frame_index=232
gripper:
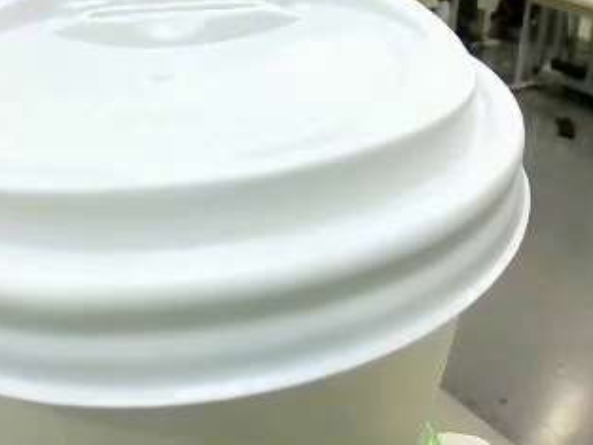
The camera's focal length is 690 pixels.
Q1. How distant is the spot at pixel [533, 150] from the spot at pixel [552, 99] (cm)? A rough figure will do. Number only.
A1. 119

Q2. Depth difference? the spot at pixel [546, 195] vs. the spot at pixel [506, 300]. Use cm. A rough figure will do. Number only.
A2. 86

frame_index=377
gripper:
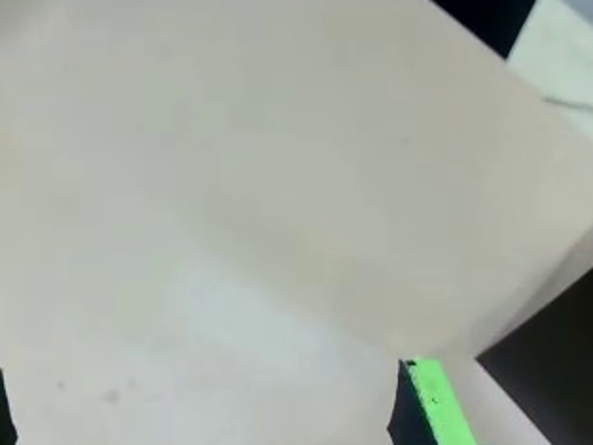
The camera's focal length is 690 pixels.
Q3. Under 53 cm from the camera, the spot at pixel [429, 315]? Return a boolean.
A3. True

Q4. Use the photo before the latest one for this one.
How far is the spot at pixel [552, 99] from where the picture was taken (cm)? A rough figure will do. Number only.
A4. 486

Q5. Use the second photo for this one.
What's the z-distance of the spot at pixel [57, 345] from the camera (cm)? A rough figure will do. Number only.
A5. 32

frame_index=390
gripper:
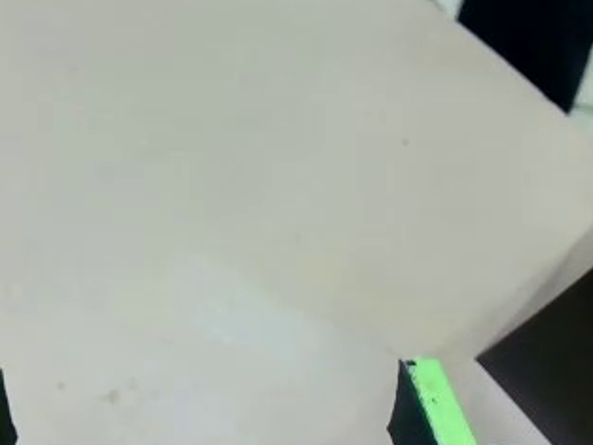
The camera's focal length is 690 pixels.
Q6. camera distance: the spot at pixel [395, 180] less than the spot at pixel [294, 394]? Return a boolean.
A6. False

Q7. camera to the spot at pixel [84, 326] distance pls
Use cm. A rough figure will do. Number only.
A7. 33

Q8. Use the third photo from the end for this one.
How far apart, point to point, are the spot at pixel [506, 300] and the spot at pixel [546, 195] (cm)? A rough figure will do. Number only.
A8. 107

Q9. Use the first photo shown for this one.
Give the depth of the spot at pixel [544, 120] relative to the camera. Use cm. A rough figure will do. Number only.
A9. 443

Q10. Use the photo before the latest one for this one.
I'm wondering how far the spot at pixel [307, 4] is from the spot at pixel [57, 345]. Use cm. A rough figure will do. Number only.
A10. 26

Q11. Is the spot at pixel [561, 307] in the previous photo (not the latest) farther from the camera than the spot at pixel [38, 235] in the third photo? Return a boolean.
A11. False

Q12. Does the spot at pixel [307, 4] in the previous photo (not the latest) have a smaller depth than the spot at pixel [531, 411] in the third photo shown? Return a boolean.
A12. False

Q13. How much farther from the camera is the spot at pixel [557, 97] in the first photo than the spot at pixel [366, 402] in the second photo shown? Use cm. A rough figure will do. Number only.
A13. 460

